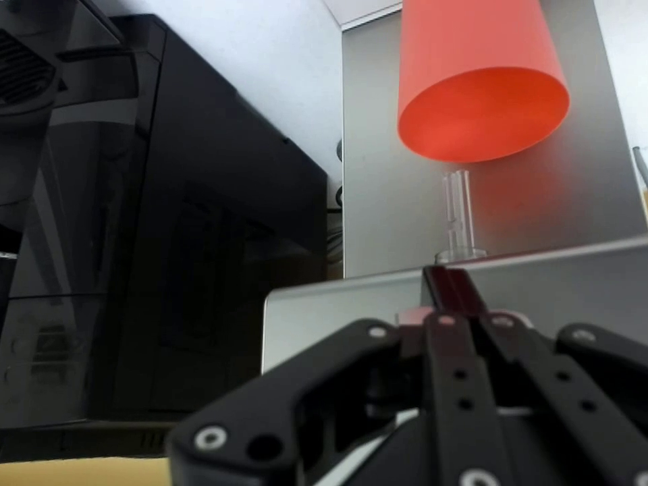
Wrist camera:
(1) Which is closer to the camera if you compare the spot at (105, 37) and the spot at (590, 31)?
Solution: the spot at (590, 31)
(2) i need the depth for the spot at (113, 397)
Solution: 31.6 cm
(3) From where this photo was taken, how far away is the spot at (156, 396)?
Solution: 34.9 cm
(4) Assess if the spot at (247, 313) is at a larger distance from the camera than the spot at (282, 206). True or false?
Solution: false
(5) Depth to the spot at (391, 42), please.
Solution: 36.9 cm
(6) how far is the spot at (105, 37) from the spot at (282, 206) in real life
Solution: 22.9 cm
